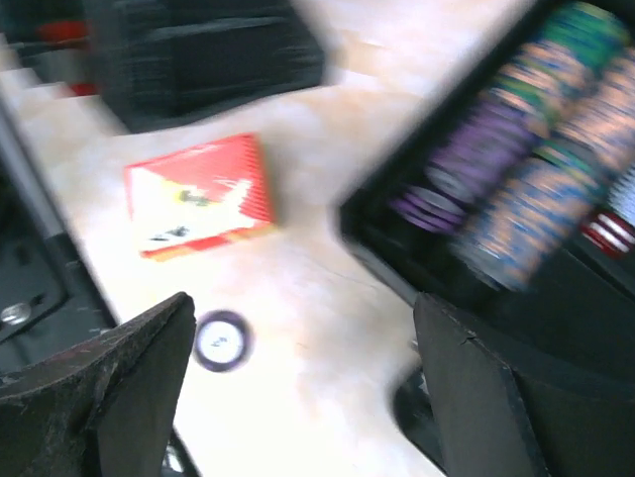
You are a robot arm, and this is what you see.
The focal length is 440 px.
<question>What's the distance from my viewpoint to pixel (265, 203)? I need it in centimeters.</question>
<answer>27.9</answer>
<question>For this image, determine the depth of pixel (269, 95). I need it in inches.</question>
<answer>5.6</answer>
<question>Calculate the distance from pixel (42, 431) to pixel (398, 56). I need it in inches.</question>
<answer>12.1</answer>
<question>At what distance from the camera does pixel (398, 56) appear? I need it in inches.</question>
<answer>12.2</answer>
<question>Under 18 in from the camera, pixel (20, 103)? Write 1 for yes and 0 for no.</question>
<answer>1</answer>
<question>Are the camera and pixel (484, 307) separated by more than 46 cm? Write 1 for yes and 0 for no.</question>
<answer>0</answer>
